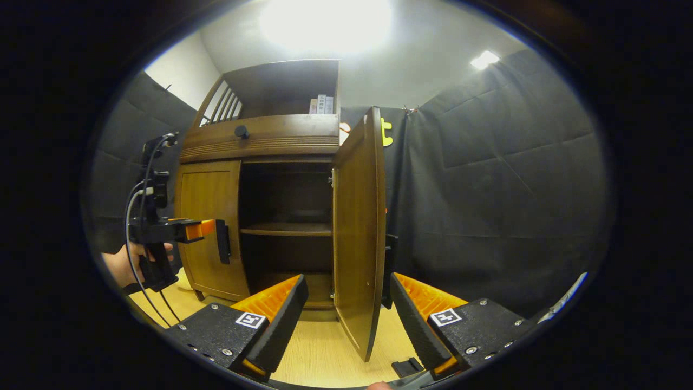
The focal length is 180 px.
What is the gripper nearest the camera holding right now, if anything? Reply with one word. Nothing
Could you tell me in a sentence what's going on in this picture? A gripper with orange-and-black fingers faces a brown wooden cabinet with one door open, while a hand holds another gripper device on the left, with dark cloth hanging around the scene.
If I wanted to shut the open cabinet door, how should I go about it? Push it gently, keeping fingers clear
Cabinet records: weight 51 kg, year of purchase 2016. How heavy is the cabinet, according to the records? 51 kg
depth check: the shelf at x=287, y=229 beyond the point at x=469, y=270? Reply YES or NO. NO
